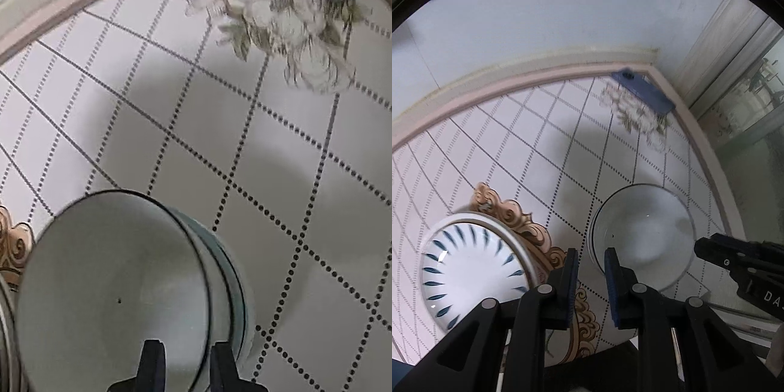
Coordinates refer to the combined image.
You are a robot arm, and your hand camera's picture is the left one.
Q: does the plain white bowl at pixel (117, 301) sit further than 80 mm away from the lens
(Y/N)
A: Y
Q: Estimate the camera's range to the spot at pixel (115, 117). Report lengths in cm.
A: Approximately 29.7 cm.
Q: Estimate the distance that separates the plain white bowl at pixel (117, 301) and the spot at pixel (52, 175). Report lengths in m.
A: ~0.175 m
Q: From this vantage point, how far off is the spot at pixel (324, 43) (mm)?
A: Maybe 250 mm.
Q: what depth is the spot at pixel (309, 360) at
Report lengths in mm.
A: I'd say 197 mm.
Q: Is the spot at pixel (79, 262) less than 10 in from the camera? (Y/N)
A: Y
